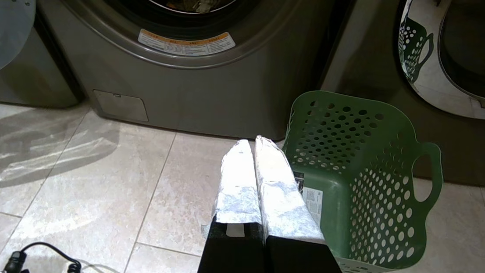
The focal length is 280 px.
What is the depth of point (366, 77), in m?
0.663
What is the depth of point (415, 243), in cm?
51.3
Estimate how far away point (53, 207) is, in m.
0.824
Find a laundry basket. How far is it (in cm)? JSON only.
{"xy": [353, 148], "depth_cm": 78.8}
